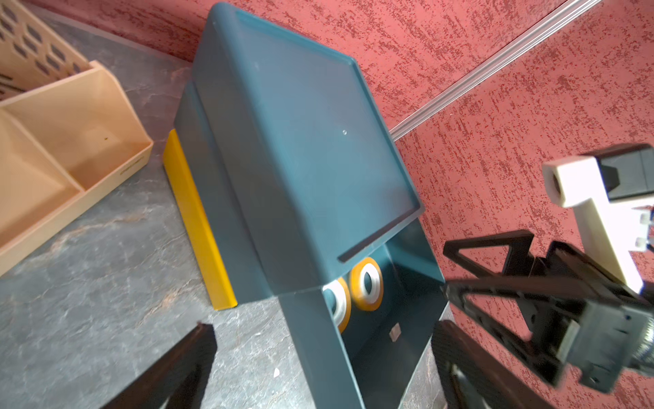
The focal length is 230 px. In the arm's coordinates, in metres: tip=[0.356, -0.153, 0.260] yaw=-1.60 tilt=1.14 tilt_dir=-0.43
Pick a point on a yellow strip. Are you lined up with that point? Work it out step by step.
Yellow strip: at (191, 209)
Going straight down, the gripper lands at: (181, 341)
Offset right in the image ≈ -0.036 m (measured parallel to the ground, though from here the point appears right of the landing spot)
Offset up in the image ≈ 0.123 m
Image right, in the arm's axes = (cos(yaw), sin(yaw)) = (cos(-1.60), sin(-1.60)) = (-0.029, -1.000)
Image up, in the arm's axes = (-sin(yaw), cos(yaw)) = (1.000, -0.029)
Move = offset right × image right + offset up × image up = -0.036 × (-0.029, -1.000) + 0.123 × (1.000, -0.029) = (0.124, 0.032) m
Goal = tip + move = (0.356, -0.153) + (0.124, 0.032) = (0.480, -0.121) m
Length of the move = √(0.124² + 0.032²) = 0.128 m
Lined up (within 0.02 m)? 0.128 ≥ 0.02, so no
